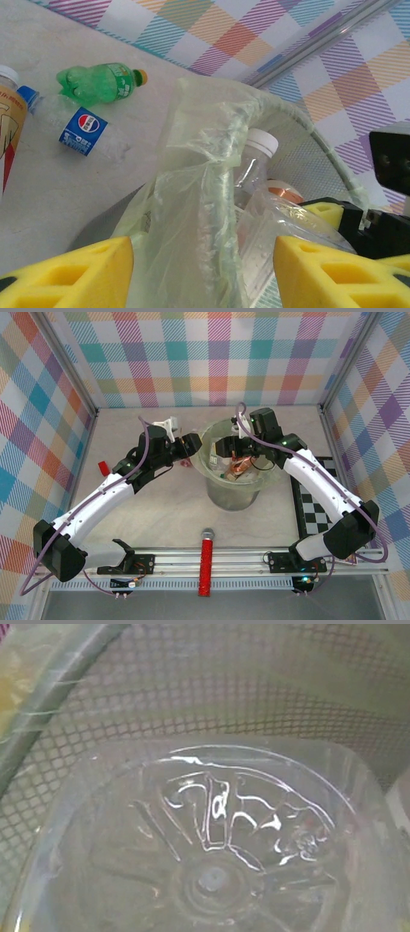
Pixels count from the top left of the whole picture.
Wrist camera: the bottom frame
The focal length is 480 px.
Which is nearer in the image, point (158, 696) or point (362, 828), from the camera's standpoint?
point (362, 828)

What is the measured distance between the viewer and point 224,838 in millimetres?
83

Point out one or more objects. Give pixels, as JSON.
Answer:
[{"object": "clear bottle", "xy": [212, 892]}]

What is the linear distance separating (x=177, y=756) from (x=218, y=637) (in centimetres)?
3.9

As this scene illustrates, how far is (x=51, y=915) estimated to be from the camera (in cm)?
7.4

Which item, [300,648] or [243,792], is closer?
[243,792]

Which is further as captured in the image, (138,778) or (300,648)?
(300,648)

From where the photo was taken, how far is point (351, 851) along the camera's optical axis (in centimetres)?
7.8

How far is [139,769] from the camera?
0.094 meters

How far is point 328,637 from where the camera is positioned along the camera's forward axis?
0.389 ft

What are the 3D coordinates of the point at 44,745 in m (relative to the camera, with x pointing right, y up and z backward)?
(-0.042, 0.009, -0.122)

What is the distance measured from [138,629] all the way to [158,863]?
59 millimetres

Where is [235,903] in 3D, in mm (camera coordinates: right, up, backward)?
(5, -20, -75)

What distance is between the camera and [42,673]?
4.49 inches

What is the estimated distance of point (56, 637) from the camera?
113mm

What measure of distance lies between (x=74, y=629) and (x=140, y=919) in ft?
0.233

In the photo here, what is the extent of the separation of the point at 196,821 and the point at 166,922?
0.019m

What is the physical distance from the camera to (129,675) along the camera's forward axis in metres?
0.120
